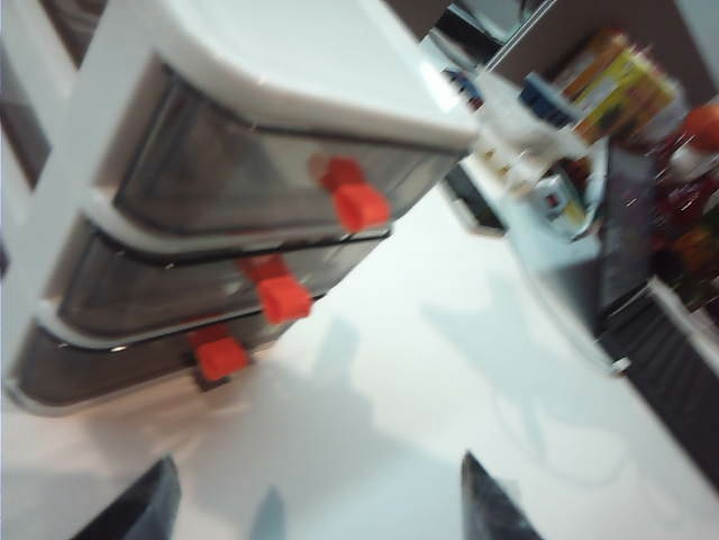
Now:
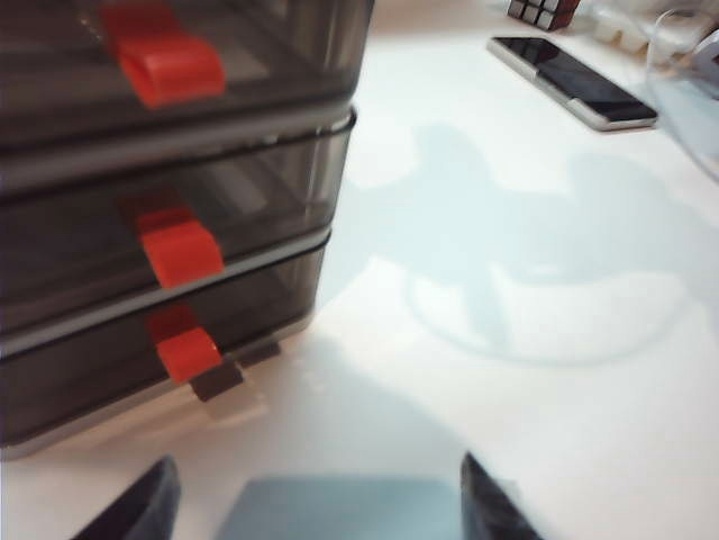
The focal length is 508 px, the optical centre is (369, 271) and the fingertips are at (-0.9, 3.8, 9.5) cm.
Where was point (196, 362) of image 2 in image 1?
[227, 366]
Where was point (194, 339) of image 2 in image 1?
[227, 348]
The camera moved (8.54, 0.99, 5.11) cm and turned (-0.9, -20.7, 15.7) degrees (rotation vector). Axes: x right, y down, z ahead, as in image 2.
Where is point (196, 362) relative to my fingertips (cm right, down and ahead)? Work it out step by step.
Match in image 1: (227, 366)
Lens distortion: small
Without the rotation = (227, 366) rotated by (0.9, 20.7, -15.7) degrees = (441, 365)
Disparity in x = 441 - 196 = 245 px
Pixels from centre = 441 - 369 = 72 px
Depth = (focal length * move right - pixels from centre * move ahead) / disparity = (508 * 8.54 - 72 * 5.11) / 245 = (4338.32 - 367.92) / 245 = 3970.4 / 245 = 16.2 cm
Right of the camera = (x - centre x) * depth / focal length = (196 - 369) * 16.2 / 508 = -5.5 cm
Down from the camera = (y - centre y) * depth / focal length = (362 - 271) * 16.2 / 508 = 2.9 cm
From the fingertips = (right, down, depth) - fingertips = (-5.5, 2.9, 16.2) - (-0.9, 3.8, 9.5) = (-4.6, -0.9, 6.7) cm
Between the fingers? no
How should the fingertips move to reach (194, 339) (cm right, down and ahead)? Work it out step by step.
Match in image 1: (227, 348)
Lens distortion: small
Without the rotation = (227, 348) rotated by (0.9, 20.7, -15.7) degrees = (436, 348)
Disparity in x = 436 - 194 = 242 px
Pixels from centre = 436 - 369 = 67 px
Depth = (focal length * move right - pixels from centre * move ahead) / disparity = (508 * 8.54 - 67 * 5.11) / 242 = (4338.32 - 342.37) / 242 = 3995.95 / 242 = 16.5 cm
Right of the camera = (x - centre x) * depth / focal length = (194 - 369) * 16.5 / 508 = -5.7 cm
Down from the camera = (y - centre y) * depth / focal length = (339 - 271) * 16.5 / 508 = 2.2 cm
From the fingertips = (right, down, depth) - fingertips = (-5.7, 2.2, 16.5) - (-0.9, 3.8, 9.5) = (-4.8, -1.6, 7.0) cm
Between the fingers? no
